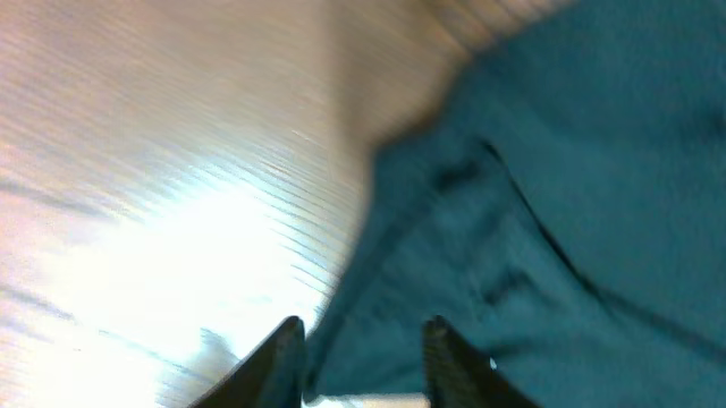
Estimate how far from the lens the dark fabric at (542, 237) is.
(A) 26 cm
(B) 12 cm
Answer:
A
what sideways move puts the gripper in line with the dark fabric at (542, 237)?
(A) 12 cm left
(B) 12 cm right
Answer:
B
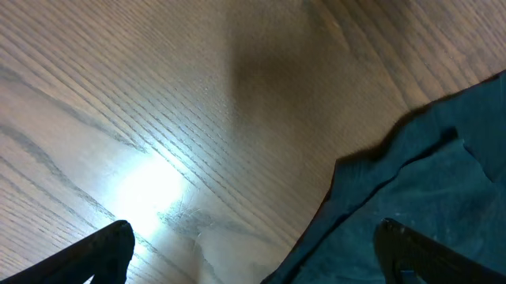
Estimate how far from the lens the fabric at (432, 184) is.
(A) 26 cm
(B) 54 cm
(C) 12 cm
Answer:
A
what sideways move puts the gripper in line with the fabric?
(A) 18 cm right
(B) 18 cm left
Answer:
A
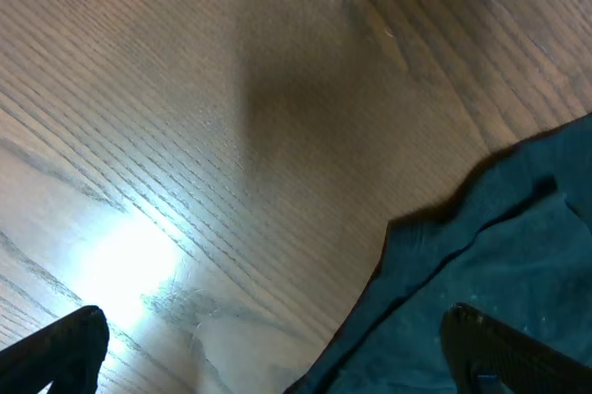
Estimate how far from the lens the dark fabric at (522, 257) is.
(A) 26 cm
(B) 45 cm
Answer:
A
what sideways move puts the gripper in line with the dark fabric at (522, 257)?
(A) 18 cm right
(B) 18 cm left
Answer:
A
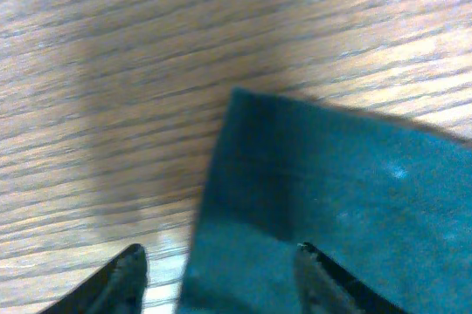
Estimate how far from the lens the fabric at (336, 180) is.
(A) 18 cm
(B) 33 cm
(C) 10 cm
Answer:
C
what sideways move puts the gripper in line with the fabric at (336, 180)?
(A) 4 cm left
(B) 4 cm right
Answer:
B
